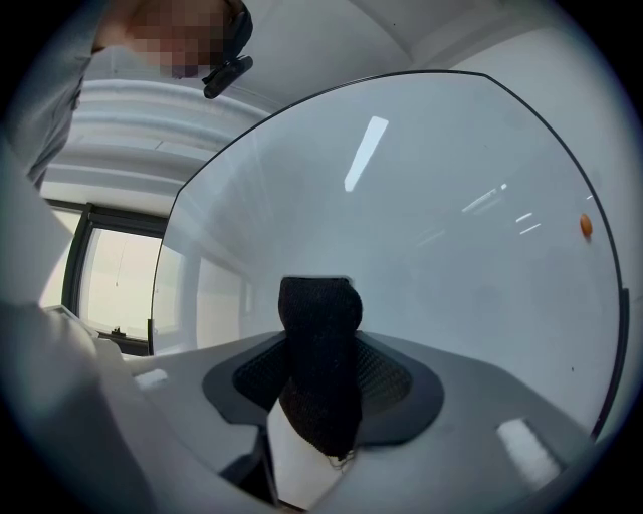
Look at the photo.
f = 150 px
**Question:** What's the distance to the spot at pixel (222,309) from the camera position in cm?
**Answer:** 20.3 centimetres

**Question:** checking depth order, the black felt at (319,331) or the spot at pixel (266,150) nearer the camera?
**Answer:** the black felt at (319,331)

**Question:** Relative to the camera, is the spot at pixel (293,305) farther off than the spot at pixel (380,228)? (Y/N)
**Answer:** N

**Question:** Which is the closer of the two, the spot at pixel (352,304) or the spot at pixel (199,210)?
**Answer:** the spot at pixel (352,304)

**Question:** Distance of the spot at pixel (403,252) from the lens in cm?
**Answer:** 13.4 centimetres

**Question:** Give me the direct distance from the spot at pixel (293,305) to the black felt at (319,331). I need it in cm.
**Answer:** 2.5 centimetres

